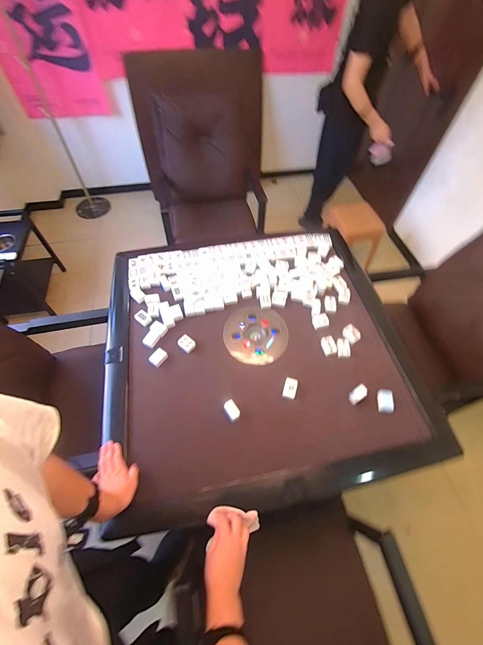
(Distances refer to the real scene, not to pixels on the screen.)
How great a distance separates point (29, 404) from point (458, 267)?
1.42 meters

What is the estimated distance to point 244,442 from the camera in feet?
2.58

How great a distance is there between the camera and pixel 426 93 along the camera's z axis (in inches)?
74.22

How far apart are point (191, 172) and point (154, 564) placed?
6.274 feet

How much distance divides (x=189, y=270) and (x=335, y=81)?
1.65 m

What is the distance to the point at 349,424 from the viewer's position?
79.7cm

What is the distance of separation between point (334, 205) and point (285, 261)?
3.904 feet

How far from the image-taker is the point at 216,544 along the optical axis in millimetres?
608

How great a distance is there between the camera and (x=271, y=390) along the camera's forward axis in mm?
859

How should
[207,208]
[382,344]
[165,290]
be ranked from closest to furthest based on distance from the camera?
[382,344] → [165,290] → [207,208]

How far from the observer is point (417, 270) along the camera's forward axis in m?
1.25

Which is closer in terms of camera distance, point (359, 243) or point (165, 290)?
point (165, 290)

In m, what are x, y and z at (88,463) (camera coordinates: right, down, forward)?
(-0.440, 0.405, 0.813)

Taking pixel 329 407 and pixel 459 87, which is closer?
pixel 329 407

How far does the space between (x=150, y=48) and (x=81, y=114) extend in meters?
0.71

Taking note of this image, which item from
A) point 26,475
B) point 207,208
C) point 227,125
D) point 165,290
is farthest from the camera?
point 207,208

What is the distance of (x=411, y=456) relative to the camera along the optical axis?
81.9 centimetres

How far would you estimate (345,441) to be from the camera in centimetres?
76.7

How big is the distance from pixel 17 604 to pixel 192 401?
65.7 centimetres

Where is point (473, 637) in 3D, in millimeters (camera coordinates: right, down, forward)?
(902, 1225, 1103)

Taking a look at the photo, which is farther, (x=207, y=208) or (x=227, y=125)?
(x=207, y=208)

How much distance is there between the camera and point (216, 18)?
191.7 cm

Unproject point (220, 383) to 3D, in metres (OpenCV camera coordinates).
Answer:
(-0.067, 0.192, 0.893)
